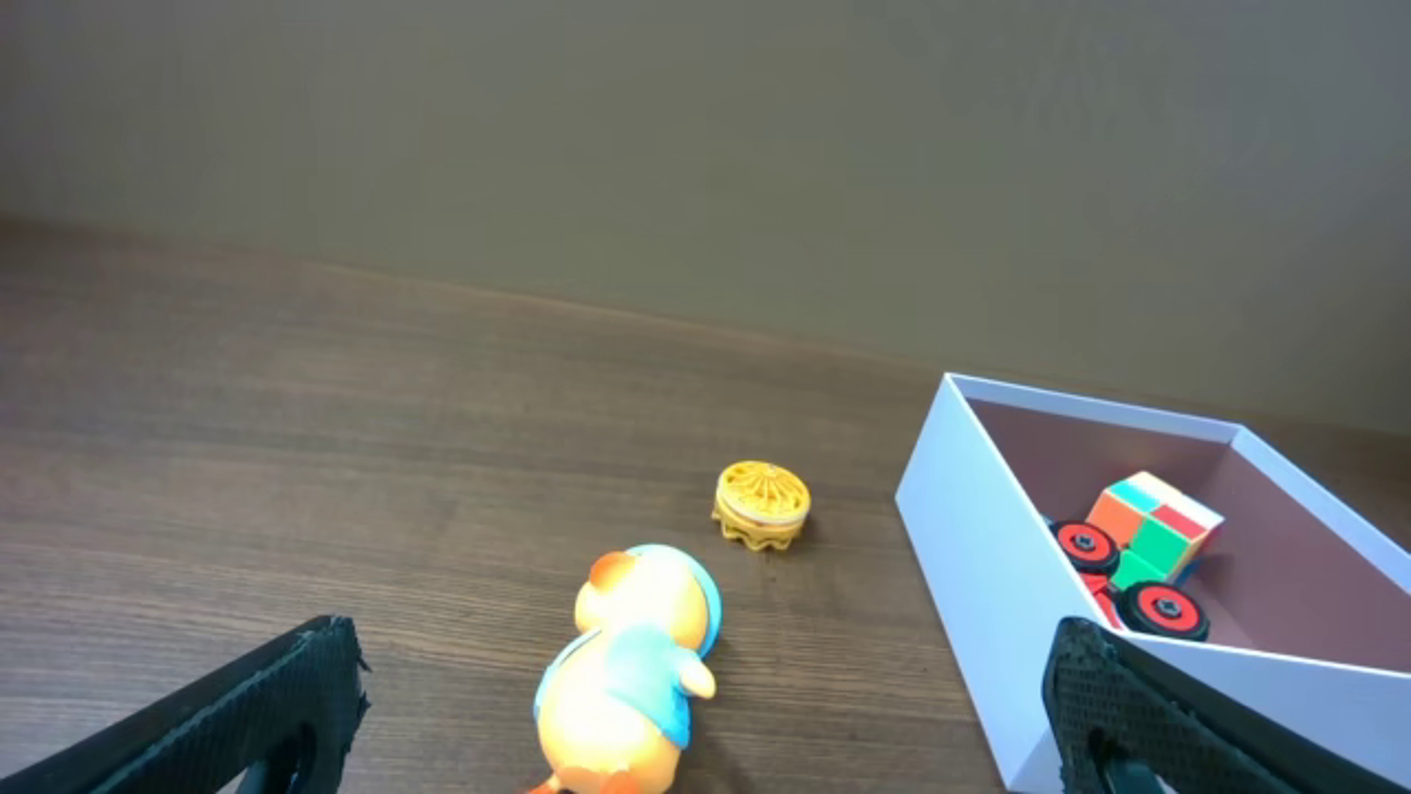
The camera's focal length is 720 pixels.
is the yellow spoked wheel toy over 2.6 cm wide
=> yes
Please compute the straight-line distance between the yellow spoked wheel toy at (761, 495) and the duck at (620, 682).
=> 16.6 cm
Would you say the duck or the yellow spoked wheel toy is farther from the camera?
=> the yellow spoked wheel toy
